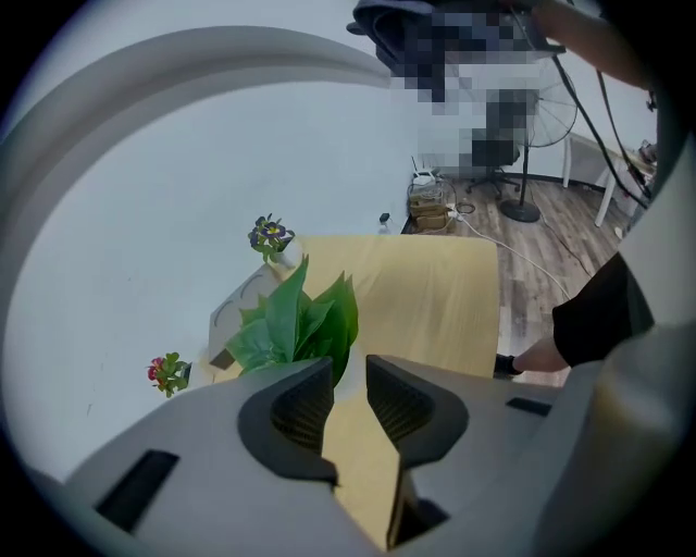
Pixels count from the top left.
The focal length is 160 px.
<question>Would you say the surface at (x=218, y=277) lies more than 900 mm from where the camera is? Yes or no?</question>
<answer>no</answer>
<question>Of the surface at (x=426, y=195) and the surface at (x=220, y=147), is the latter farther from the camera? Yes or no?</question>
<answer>no</answer>
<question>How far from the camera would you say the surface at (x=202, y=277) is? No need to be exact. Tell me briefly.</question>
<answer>Roughly 383 mm from the viewpoint.</answer>
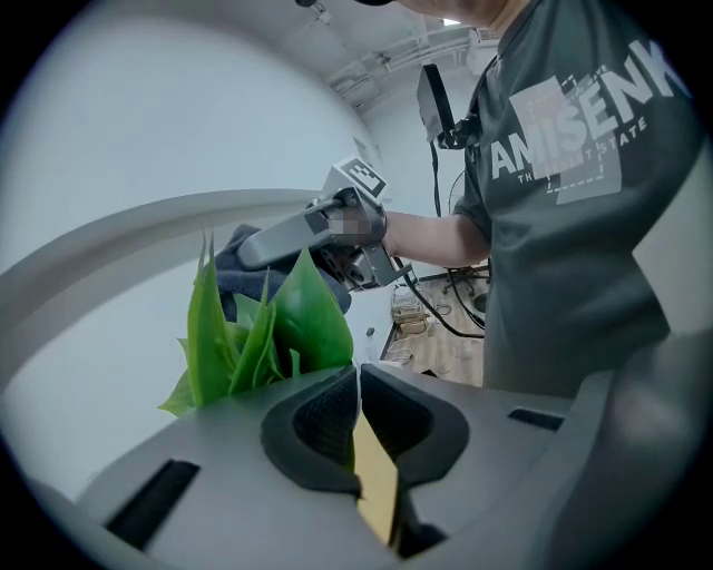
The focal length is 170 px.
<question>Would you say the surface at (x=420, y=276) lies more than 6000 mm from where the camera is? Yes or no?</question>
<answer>no</answer>
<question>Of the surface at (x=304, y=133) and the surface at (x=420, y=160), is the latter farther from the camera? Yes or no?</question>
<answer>yes</answer>
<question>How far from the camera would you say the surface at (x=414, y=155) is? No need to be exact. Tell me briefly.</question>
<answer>Roughly 2019 mm from the viewpoint.</answer>
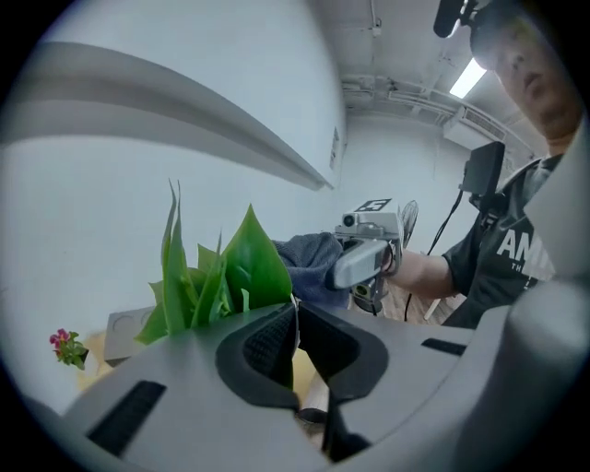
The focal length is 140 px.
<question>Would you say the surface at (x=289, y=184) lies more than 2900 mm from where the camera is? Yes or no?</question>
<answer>no</answer>
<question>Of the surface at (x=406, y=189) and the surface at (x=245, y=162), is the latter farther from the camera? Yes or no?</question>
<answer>no</answer>
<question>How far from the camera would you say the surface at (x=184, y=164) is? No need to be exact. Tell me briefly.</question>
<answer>Roughly 399 mm from the viewpoint.</answer>
